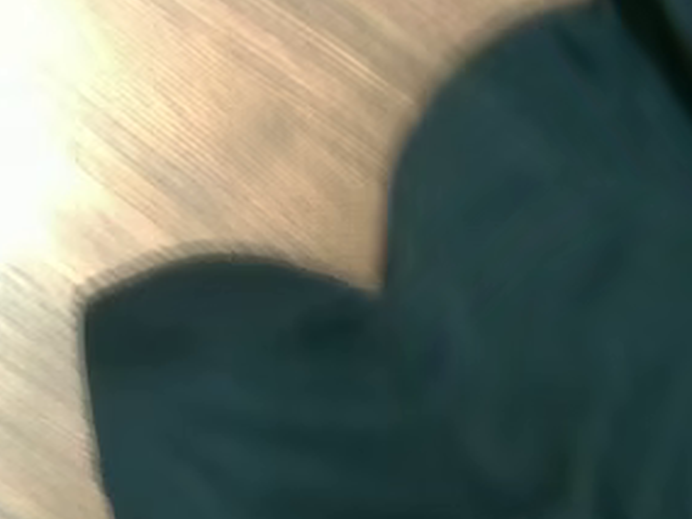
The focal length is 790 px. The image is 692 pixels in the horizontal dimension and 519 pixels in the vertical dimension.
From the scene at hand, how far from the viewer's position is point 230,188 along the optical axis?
27.0 cm

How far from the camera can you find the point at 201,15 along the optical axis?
277mm

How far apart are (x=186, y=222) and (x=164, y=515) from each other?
3.79 inches

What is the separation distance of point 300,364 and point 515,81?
0.447ft

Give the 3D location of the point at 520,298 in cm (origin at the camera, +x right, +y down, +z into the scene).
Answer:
(6.2, 1.5, 29.9)

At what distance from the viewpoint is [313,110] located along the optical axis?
0.936 feet

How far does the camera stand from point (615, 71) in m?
0.33

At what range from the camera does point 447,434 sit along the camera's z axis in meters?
0.28

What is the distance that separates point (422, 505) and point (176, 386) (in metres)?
0.09

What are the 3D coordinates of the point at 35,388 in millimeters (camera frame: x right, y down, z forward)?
(-98, 41, 237)

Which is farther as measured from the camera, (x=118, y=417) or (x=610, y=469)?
(x=610, y=469)

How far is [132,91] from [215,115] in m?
0.03

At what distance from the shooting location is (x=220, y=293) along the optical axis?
0.26 m

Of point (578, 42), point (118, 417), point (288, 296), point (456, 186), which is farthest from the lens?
point (578, 42)

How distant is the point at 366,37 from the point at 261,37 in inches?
1.55

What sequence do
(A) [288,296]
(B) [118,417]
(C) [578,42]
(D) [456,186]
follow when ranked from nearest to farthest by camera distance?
(B) [118,417] < (A) [288,296] < (D) [456,186] < (C) [578,42]

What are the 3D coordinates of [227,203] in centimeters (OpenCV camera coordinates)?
(-4.1, -1.9, 26.9)

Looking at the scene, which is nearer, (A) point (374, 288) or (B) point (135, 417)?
(B) point (135, 417)

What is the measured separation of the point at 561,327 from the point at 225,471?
135 millimetres

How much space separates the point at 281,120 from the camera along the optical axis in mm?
281

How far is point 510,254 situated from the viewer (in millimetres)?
301

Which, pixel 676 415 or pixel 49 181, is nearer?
pixel 49 181

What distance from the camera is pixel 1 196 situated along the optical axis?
24.4 centimetres
